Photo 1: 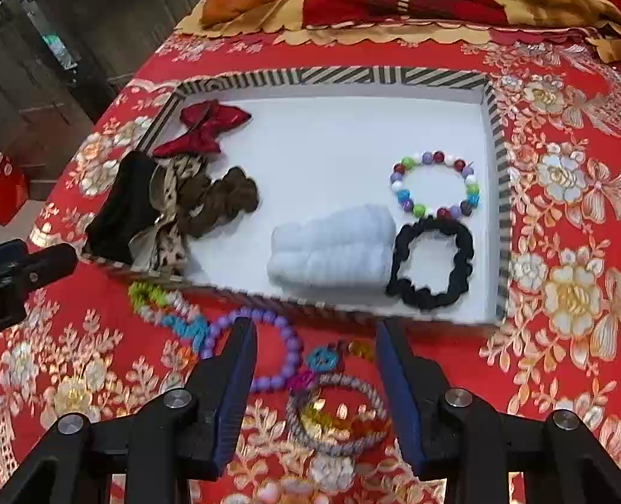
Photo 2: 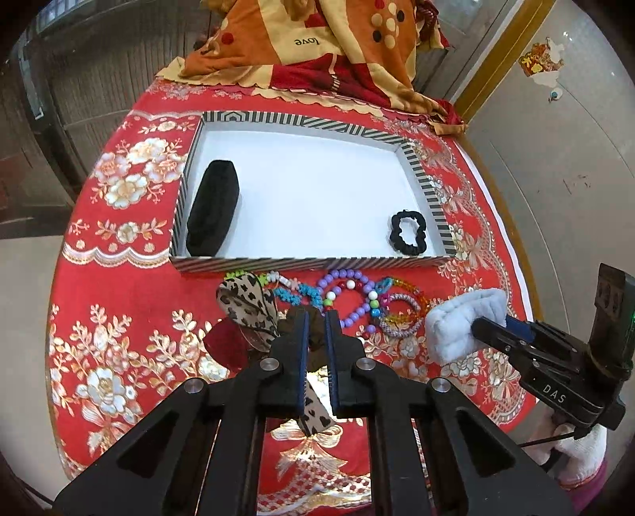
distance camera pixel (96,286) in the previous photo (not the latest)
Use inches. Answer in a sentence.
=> It's roughly 12.1 inches from the lens.
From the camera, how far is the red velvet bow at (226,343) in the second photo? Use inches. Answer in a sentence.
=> The camera is 7.8 inches from the red velvet bow at (226,343) in the second photo.
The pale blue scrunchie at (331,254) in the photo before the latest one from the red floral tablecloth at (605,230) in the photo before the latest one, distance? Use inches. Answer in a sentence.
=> It comes to 8.6 inches.
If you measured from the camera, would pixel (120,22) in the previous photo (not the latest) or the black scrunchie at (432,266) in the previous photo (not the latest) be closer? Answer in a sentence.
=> Pretty sure it's the black scrunchie at (432,266) in the previous photo (not the latest).
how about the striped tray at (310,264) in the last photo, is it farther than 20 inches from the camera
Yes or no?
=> no
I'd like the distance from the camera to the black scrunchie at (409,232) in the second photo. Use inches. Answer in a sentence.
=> That's 12.6 inches.
